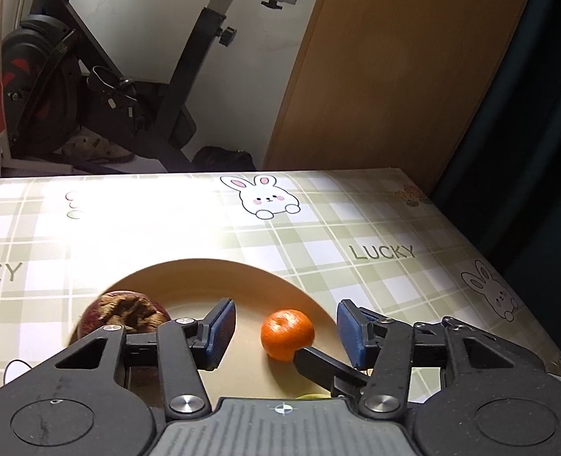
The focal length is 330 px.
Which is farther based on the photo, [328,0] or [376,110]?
[376,110]

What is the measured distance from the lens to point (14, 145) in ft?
2.817

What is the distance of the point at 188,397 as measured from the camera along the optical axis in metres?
0.064

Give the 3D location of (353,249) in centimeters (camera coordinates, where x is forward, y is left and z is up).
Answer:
(35.0, -7.8, -2.3)

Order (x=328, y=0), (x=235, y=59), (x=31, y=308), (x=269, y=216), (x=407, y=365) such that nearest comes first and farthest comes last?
(x=407, y=365), (x=31, y=308), (x=269, y=216), (x=328, y=0), (x=235, y=59)

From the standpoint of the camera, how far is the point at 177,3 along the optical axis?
0.906m

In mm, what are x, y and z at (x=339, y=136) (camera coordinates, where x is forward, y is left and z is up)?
(540, -98, 154)

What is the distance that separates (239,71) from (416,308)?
1.066m

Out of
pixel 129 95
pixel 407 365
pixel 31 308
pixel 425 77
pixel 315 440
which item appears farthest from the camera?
pixel 129 95

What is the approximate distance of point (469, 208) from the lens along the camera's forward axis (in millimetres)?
518

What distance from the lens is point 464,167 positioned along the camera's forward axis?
51.6 cm

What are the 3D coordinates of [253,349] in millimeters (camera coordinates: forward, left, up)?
(226, 20, -86)

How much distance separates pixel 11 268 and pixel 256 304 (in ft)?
0.698

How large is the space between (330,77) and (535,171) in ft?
1.168

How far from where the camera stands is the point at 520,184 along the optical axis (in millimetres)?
422

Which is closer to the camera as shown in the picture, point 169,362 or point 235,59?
point 169,362

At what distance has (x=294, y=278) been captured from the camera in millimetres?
297

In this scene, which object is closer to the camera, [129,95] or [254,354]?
[254,354]

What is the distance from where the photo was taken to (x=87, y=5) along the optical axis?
859 mm

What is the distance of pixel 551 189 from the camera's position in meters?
0.362

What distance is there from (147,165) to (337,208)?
2.849 ft

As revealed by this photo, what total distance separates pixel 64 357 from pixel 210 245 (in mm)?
229

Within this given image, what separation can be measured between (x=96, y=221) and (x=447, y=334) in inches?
11.66
